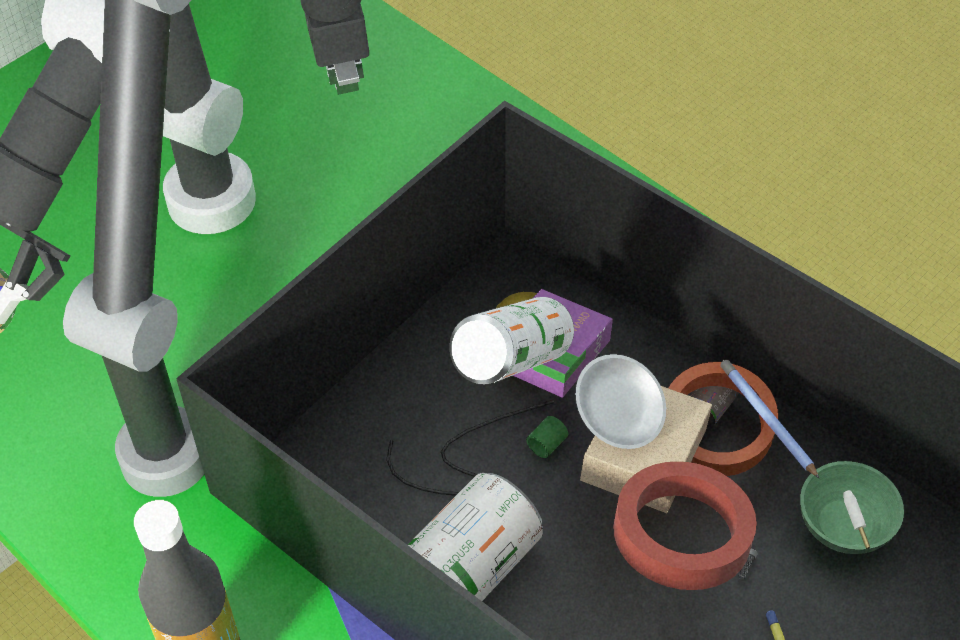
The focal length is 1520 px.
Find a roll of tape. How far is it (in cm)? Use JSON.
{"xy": [670, 561], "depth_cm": 111.2}
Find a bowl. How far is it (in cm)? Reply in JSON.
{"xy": [621, 401], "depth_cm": 124.2}
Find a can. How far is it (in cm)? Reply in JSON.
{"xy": [511, 339], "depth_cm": 113.4}
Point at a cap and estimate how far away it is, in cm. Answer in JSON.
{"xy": [547, 436], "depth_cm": 131.6}
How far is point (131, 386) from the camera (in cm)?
121.0
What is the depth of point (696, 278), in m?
1.333
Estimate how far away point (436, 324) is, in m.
1.424
